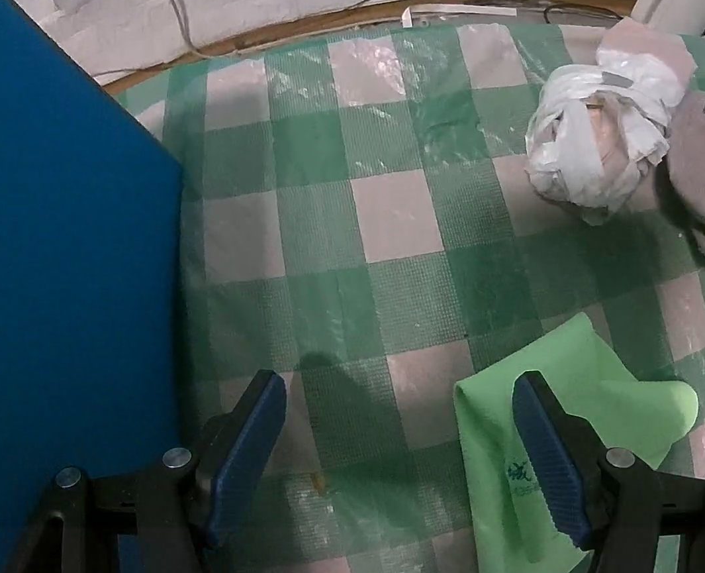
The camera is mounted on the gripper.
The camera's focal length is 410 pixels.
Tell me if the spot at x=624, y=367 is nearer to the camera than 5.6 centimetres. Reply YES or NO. NO.
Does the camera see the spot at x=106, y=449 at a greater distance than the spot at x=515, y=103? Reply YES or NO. NO.
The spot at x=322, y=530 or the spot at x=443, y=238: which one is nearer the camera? spot at x=322, y=530
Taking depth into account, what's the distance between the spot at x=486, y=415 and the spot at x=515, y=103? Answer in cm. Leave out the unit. 13.3
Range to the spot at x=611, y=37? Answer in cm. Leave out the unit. 13.3
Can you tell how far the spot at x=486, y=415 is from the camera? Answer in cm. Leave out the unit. 12.6
